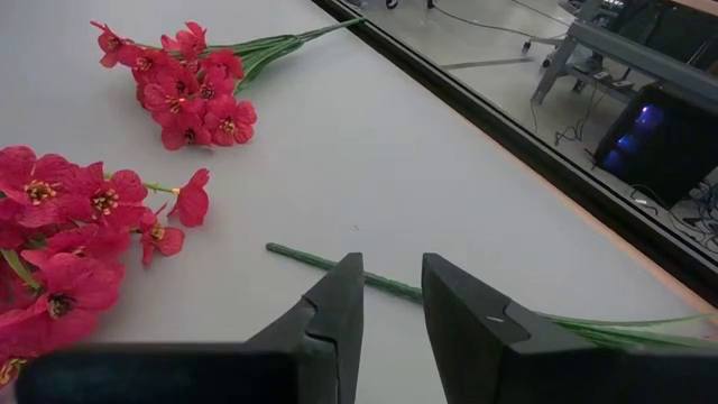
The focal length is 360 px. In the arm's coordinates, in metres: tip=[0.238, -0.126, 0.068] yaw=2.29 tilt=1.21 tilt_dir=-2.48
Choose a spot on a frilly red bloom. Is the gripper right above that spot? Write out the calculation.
Frilly red bloom: at (163, 239)
Spot straight below the gripper: (359, 372)
Gap right in the image ≈ -0.101 m
Gap up in the image ≈ 0.052 m
Image right, in the arm's axes = (cos(yaw), sin(yaw)) = (cos(2.29), sin(2.29)) = (-0.659, 0.752)
Image up, in the arm's axes = (-sin(yaw), cos(yaw)) = (-0.752, -0.659)
Move = gap right × image right + gap up × image up = -0.101 × (-0.659, 0.752) + 0.052 × (-0.752, -0.659) = (0.027, -0.110) m
Goal = tip + move = (0.238, -0.126) + (0.027, -0.110) = (0.265, -0.236) m
Length of the move = √(0.027² + (-0.110)²) = 0.113 m
Lined up (within 0.02 m)? 0.113 ≥ 0.02, so no
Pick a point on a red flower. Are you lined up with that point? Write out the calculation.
Red flower: at (230, 118)
Spot straight below the gripper: (359, 372)
Gap right in the image ≈ -0.093 m
Gap up in the image ≈ 0.153 m
Image right, in the arm's axes = (cos(yaw), sin(yaw)) = (cos(2.29), sin(2.29)) = (-0.659, 0.752)
Image up, in the arm's axes = (-sin(yaw), cos(yaw)) = (-0.752, -0.659)
Move = gap right × image right + gap up × image up = -0.093 × (-0.659, 0.752) + 0.153 × (-0.752, -0.659) = (-0.054, -0.171) m
Goal = tip + move = (0.238, -0.126) + (-0.054, -0.171) = (0.184, -0.297) m
Length of the move = √((-0.054)² + (-0.171)²) = 0.179 m
Lined up (within 0.02 m)? 0.179 ≥ 0.02, so no
